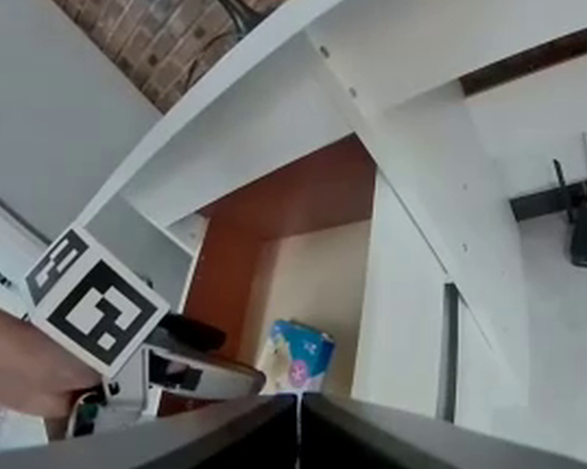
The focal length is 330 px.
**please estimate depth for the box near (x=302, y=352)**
I'd estimate 34.8 cm.

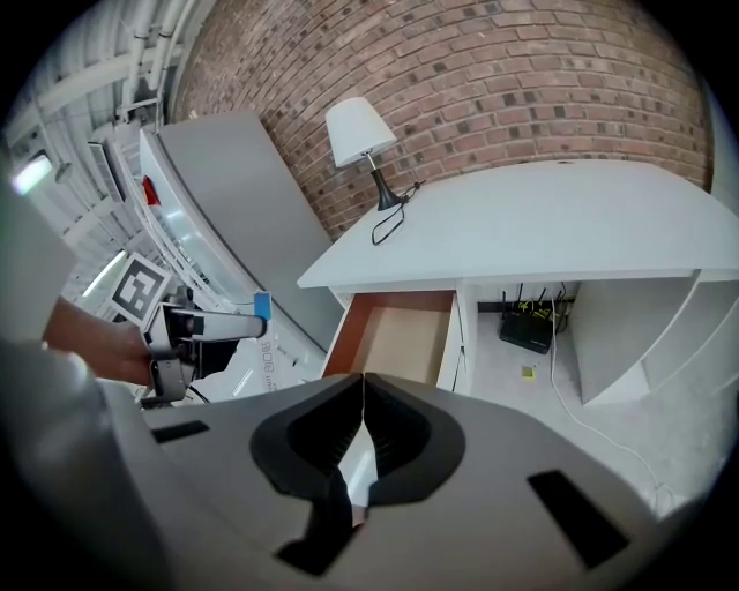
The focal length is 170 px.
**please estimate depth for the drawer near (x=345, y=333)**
I'd estimate 48.9 cm.

